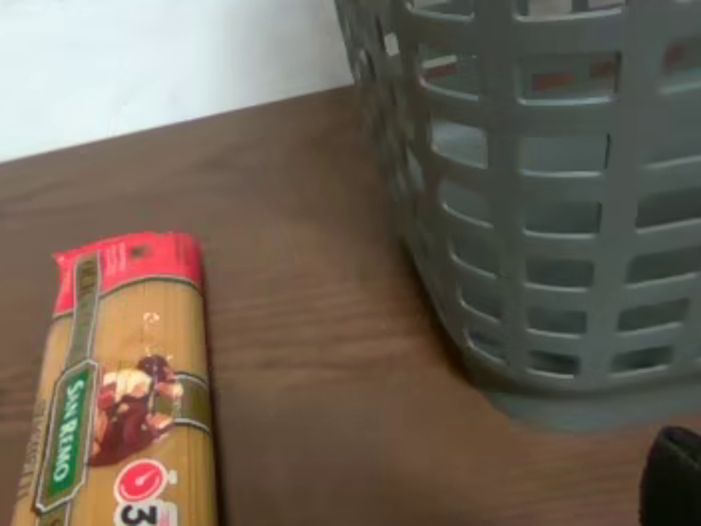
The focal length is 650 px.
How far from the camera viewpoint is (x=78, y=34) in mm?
542

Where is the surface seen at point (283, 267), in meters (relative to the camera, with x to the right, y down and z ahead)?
(-0.043, 0.003, 0.403)

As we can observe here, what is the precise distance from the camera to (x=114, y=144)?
585 mm

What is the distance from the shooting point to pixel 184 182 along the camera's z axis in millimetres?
509

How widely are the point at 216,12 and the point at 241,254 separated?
10.27 inches

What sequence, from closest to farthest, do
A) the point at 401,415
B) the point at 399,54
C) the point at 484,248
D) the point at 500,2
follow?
the point at 500,2 < the point at 399,54 < the point at 484,248 < the point at 401,415

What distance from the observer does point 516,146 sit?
0.19 metres

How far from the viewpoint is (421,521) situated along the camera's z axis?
0.26m

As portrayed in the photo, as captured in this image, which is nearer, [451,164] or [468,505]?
[451,164]

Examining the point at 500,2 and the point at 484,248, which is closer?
the point at 500,2

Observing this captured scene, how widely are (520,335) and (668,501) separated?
17.5cm

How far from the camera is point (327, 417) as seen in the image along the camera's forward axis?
1.005ft

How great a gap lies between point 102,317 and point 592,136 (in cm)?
24.5

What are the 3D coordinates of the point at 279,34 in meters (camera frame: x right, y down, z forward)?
(-0.065, -0.208, 0.580)

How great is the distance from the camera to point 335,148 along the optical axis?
51.9 cm

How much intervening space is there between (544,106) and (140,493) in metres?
0.19

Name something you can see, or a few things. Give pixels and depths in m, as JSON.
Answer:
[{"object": "spaghetti packet", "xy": [118, 421], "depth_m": 0.266}]

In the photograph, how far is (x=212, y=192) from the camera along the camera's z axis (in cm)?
48.8
